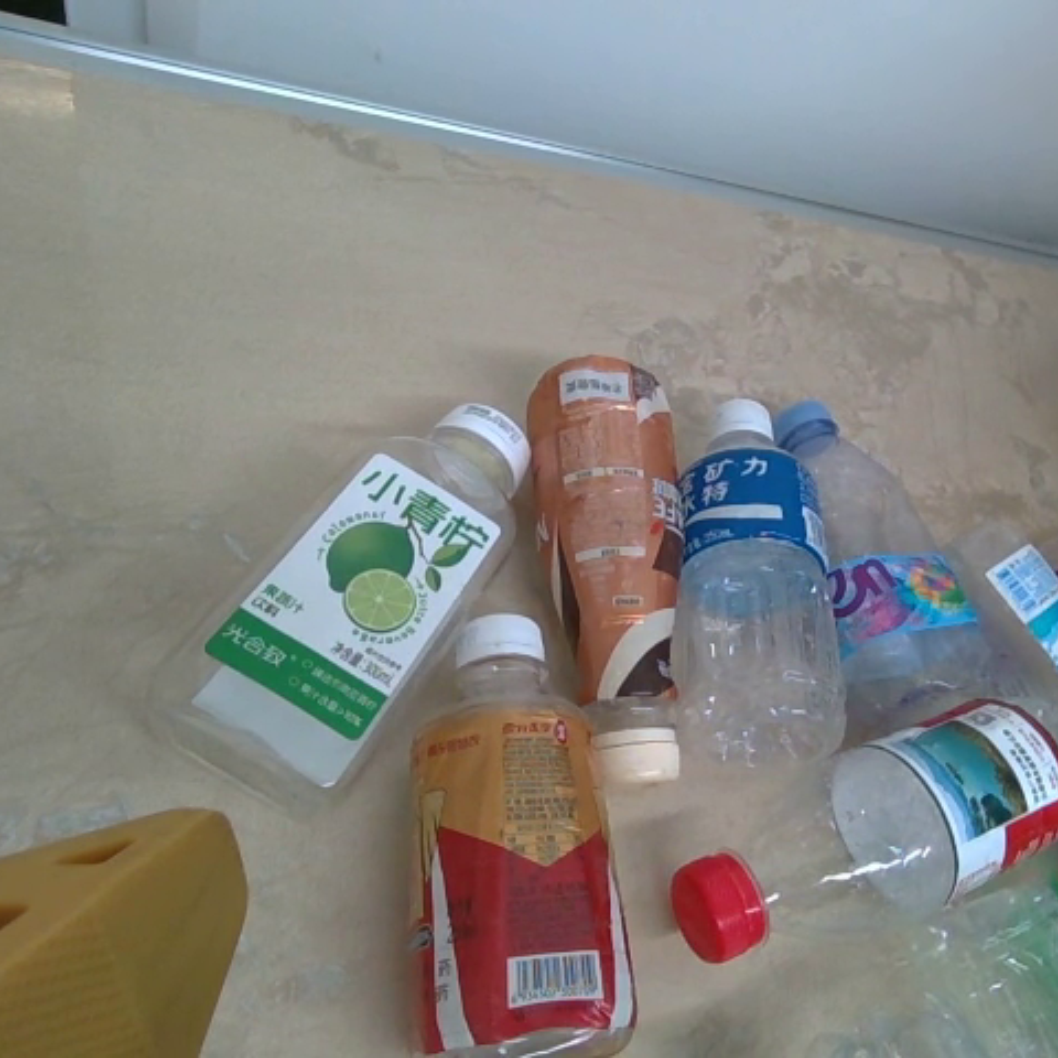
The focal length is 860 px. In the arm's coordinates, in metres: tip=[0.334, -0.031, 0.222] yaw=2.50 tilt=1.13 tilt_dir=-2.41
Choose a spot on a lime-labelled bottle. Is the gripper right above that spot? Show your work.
Lime-labelled bottle: pixel (296, 671)
Going straight down, the gripper lands at: (359, 1029)
Gap right in the image ~ -0.041 m
Gap up in the image ~ 0.085 m
Image right, in the arm's axes = (cos(yaw), sin(yaw)) = (cos(2.50), sin(2.50)) = (-0.801, 0.598)
Image up, in the arm's axes = (-sin(yaw), cos(yaw)) = (-0.598, -0.801)
Move = gap right * image right + gap up * image up = -0.041 * (-0.801, 0.598) + 0.085 * (-0.598, -0.801) = (-0.018, -0.093) m
Goal = tip + move = (0.334, -0.031) + (-0.018, -0.093) = (0.316, -0.124) m
Distance to move = sqrt((-0.018)**2 + (-0.093)**2) = 0.095 m
Lined up (within 0.02 m)? 0.095 >= 0.02, so no
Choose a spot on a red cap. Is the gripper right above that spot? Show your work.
Red cap: pixel (717, 898)
Going straight down, the gripper lands at: (359, 1029)
Gap right in the image ~ 0.100 m
Gap up in the image ~ 0.038 m
Image right, in the arm's axes = (cos(yaw), sin(yaw)) = (cos(2.50), sin(2.50)) = (-0.801, 0.598)
Image up, in the arm's axes = (-sin(yaw), cos(yaw)) = (-0.598, -0.801)
Move = gap right * image right + gap up * image up = 0.100 * (-0.801, 0.598) + 0.038 * (-0.598, -0.801) = (-0.103, 0.029) m
Goal = tip + move = (0.334, -0.031) + (-0.103, 0.029) = (0.231, -0.002) m
Distance to move = sqrt((-0.103)**2 + 0.029**2) = 0.107 m
Lined up (within 0.02 m)? 0.107 >= 0.02, so no
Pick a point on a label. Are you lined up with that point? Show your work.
Label: pixel (333, 629)
Going straight down, the gripper lands at: (359, 1029)
Gap right in the image ~ -0.034 m
Gap up in the image ~ 0.102 m
Image right, in the arm's axes = (cos(yaw), sin(yaw)) = (cos(2.50), sin(2.50)) = (-0.801, 0.598)
Image up, in the arm's axes = (-sin(yaw), cos(yaw)) = (-0.598, -0.801)
Move = gap right * image right + gap up * image up = -0.034 * (-0.801, 0.598) + 0.102 * (-0.598, -0.801) = (-0.034, -0.102) m
Goal = tip + move = (0.334, -0.031) + (-0.034, -0.102) = (0.300, -0.133) m
Distance to move = sqrt((-0.034)**2 + (-0.102)**2) = 0.108 m
Lined up (within 0.02 m)? 0.108 >= 0.02, so no
